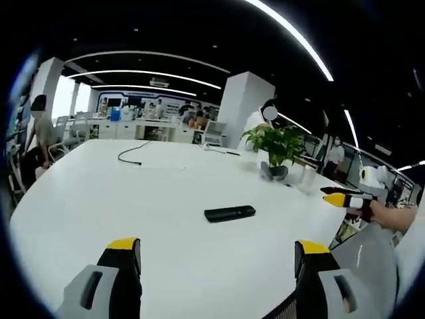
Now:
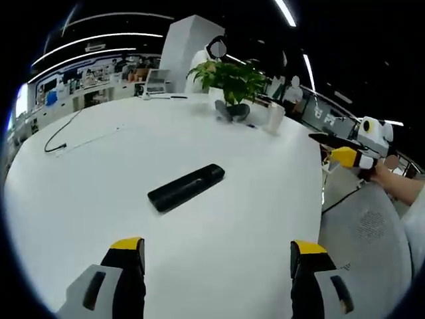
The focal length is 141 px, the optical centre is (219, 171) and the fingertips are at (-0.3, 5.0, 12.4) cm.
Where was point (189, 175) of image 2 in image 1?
[232, 207]
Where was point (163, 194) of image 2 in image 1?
[214, 213]
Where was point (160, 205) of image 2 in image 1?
[211, 218]
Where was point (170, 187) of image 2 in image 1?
[218, 210]
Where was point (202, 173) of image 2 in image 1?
[241, 208]
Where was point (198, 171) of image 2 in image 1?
[239, 207]
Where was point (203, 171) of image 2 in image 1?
[242, 208]
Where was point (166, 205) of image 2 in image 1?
[214, 219]
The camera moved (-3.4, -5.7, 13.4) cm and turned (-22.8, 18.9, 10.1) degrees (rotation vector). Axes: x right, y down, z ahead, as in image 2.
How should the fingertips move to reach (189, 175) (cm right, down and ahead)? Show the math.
In image 1: (232, 207)
Lens distortion: too large to triangulate
Estimated depth ≈ 25.1 cm
Right of the camera ≈ -5.6 cm
Down from the camera ≈ 0.6 cm
From the fingertips = (right, down, depth) - fingertips = (-5.6, 0.6, 25.1) - (-0.3, 5.0, 12.4) = (-5.3, -4.4, 12.7) cm
Between the fingers? no
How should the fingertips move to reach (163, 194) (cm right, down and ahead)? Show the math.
In image 1: (214, 213)
Lens distortion: small
Corrected for the turn = (214, 213) rotated by (22.8, -18.9, -10.1) degrees = (169, 161)
Shift in y = 161 - 194 = -33 px
Pixels from centre = 161 - 171 = -10 px
Depth = (focal length * move down - pixels from centre * move ahead) / shift = (141 * (-5.7) - (-10) * 13.4) / (-33) = (-803.7 - (-134)) / (-33) = -669.7 / (-33) = 20.3 cm
Right of the camera ≈ -8.7 cm
Down from the camera ≈ 3.5 cm
From the fingertips = (right, down, depth) - fingertips = (-8.7, 3.5, 20.3) - (-0.3, 5.0, 12.4) = (-8.4, -1.5, 7.9) cm
Between the fingers? no
